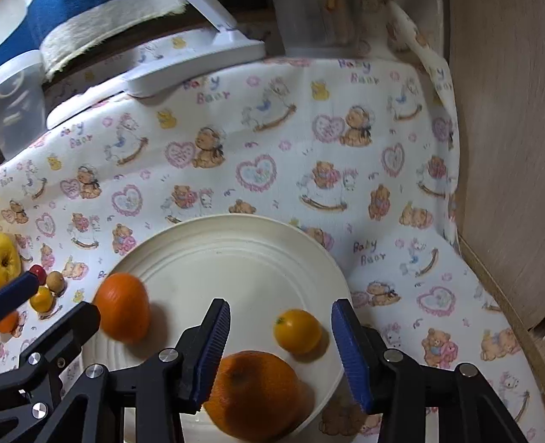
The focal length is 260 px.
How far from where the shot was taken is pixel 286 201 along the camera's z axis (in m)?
0.236

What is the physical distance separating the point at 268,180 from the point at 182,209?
3.44 inches

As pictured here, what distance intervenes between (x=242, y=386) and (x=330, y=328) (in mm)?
73

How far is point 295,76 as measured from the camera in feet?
0.642

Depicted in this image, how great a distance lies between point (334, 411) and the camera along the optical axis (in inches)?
4.92

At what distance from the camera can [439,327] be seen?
156mm

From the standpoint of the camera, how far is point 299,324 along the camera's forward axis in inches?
5.48

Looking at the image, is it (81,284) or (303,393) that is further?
(81,284)

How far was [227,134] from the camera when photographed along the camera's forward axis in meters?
0.214

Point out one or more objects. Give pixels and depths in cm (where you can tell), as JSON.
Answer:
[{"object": "wooden panel", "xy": [538, 120]}, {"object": "small yellow-orange fruit", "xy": [297, 330], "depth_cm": 13.7}, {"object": "cream plate", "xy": [247, 244], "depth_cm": 22.0}]

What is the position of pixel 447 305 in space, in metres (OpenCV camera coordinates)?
(0.140, 0.065, 0.168)

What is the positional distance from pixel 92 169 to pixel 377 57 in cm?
30.3

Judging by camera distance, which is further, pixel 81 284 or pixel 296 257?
pixel 81 284

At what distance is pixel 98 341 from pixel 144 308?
0.054m

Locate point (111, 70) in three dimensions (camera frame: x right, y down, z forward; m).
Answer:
(-0.205, -0.194, 0.247)

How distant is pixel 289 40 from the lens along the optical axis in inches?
8.30

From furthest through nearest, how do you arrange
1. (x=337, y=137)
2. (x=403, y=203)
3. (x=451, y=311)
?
(x=403, y=203)
(x=337, y=137)
(x=451, y=311)

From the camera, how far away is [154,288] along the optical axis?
200 mm
